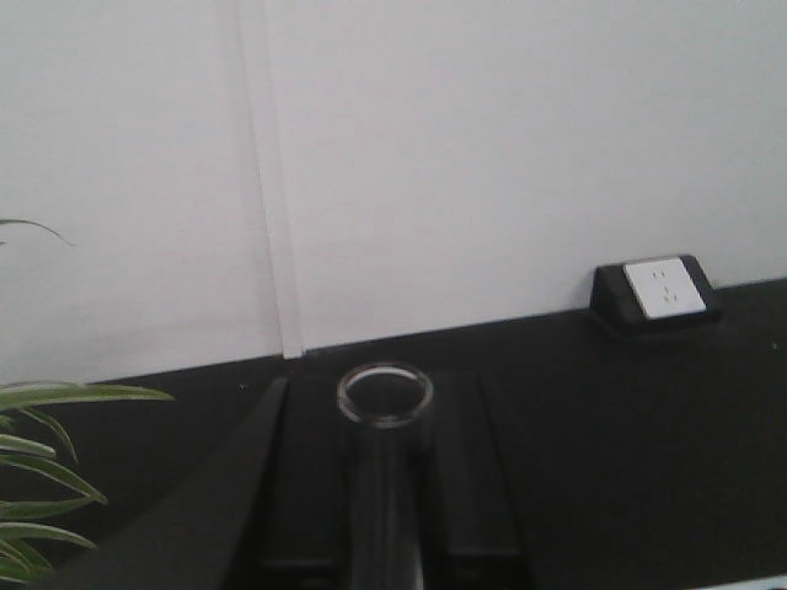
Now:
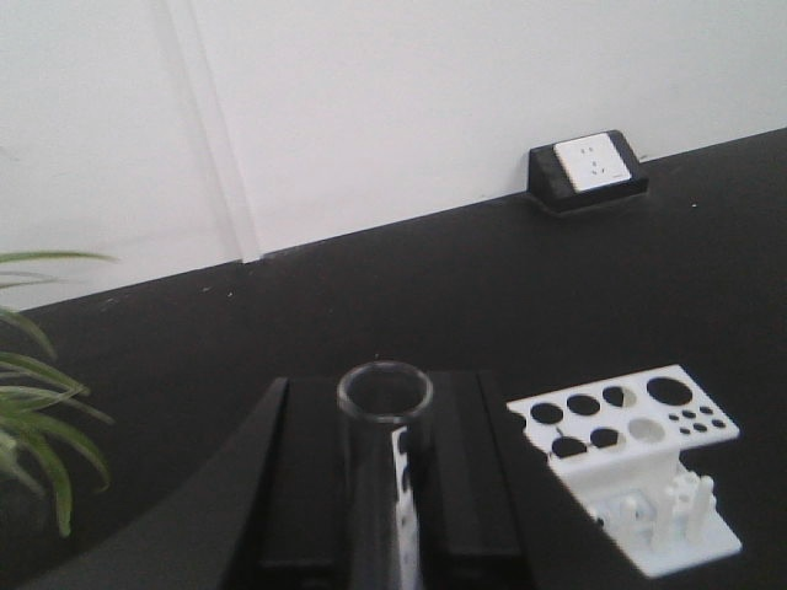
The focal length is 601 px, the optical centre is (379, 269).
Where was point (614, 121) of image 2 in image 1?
[687, 242]
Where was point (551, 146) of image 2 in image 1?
[621, 266]
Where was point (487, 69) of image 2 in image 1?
[561, 182]
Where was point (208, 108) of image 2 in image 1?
[270, 201]
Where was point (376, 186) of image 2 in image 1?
[432, 290]
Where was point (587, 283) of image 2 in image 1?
[663, 430]
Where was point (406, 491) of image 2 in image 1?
moved
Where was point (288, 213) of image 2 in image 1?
[337, 310]
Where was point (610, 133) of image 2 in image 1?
[684, 258]
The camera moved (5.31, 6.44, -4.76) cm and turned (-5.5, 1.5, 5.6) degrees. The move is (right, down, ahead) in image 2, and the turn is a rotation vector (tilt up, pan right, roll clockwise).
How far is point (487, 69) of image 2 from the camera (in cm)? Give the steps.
Match in image 1: (561, 182)
Lens distortion: small
Corrected for the turn = (561, 182) rotated by (5.5, -1.5, -5.6) degrees = (535, 106)
Shift in x = 535 − 487 = 48 px
Pixels from centre = 535 − 379 = 156 px
Depth = (focal length × move right − pixels from centre × move ahead) ÷ shift = (601 × 5.31 − 156 × (-4.76)) ÷ 48 = (3191.31 − (-742.56)) ÷ 48 = 3933.87 ÷ 48 = 82.0 cm
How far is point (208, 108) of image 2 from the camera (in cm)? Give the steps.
Match in image 1: (270, 201)
Lens distortion: small
Corrected for the turn = (270, 201) rotated by (5.5, -1.5, -5.6) degrees = (243, 153)
Shift in y = 153 − 108 = 45 px
Pixels from centre = 153 − 269 = -116 px
Depth = (focal length × move down − pixels from centre × move ahead) ÷ shift = (601 × 6.44 − (-116) × (-4.76)) ÷ 45 = (3870.44 − 552.16) ÷ 45 = 3318.28 ÷ 45 = 73.7 cm
